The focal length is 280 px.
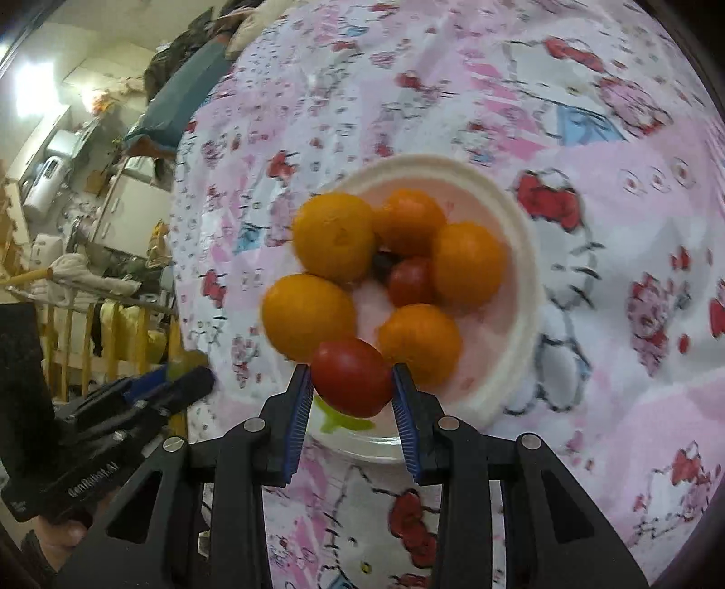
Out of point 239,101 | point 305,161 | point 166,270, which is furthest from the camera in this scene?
point 166,270

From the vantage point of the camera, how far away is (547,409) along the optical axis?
0.339 feet

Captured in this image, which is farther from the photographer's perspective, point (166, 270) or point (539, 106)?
point (166, 270)

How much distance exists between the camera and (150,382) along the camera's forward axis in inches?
5.60

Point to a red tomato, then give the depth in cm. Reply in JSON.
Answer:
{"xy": [351, 378], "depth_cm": 10.8}

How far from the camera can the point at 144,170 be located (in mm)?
1805

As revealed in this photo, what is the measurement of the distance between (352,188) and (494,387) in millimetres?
167

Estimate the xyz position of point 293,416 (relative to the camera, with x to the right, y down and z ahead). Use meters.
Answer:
(-0.019, 0.037, 0.084)

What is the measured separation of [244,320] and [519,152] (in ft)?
0.891

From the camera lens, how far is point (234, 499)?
0.048m

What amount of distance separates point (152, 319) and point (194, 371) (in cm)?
219.0

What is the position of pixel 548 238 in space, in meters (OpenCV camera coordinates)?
(0.102, -0.033, 0.116)

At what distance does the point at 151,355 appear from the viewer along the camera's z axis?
4.581 feet

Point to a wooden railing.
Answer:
(86, 326)

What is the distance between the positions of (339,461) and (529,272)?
170 mm

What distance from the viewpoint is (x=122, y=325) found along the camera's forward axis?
52.07 inches

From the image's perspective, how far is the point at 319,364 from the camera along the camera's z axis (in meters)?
0.114

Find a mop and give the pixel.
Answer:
[68,267]

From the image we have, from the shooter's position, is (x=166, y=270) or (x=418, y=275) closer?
(x=418, y=275)

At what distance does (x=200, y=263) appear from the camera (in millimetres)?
313
